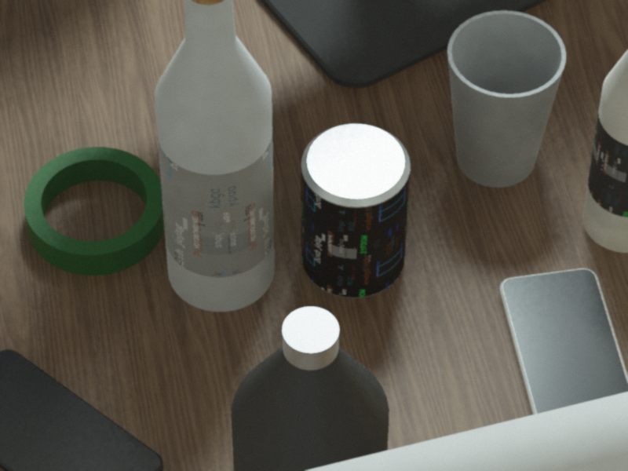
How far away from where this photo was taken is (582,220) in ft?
5.381

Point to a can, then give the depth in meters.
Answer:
(354, 209), 1.513 meters

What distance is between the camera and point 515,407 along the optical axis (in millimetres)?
1538

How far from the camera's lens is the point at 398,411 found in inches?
60.46

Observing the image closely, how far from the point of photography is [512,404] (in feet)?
5.051

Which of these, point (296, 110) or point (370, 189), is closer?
point (370, 189)

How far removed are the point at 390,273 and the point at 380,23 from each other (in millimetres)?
251

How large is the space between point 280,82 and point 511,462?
2.549ft

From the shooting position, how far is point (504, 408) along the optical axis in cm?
153.8

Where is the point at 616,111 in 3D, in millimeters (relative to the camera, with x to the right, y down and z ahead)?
(204, -84, 1518)

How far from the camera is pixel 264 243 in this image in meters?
1.554

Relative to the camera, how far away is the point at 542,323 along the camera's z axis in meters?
1.572

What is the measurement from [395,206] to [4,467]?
315 millimetres

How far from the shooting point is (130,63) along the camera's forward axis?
5.691 ft

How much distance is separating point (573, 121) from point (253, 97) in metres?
0.347

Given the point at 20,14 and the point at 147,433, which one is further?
the point at 20,14

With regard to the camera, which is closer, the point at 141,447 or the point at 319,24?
the point at 141,447

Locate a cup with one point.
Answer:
(505,67)

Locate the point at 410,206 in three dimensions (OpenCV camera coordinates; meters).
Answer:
(0.071, -0.021, 1.648)
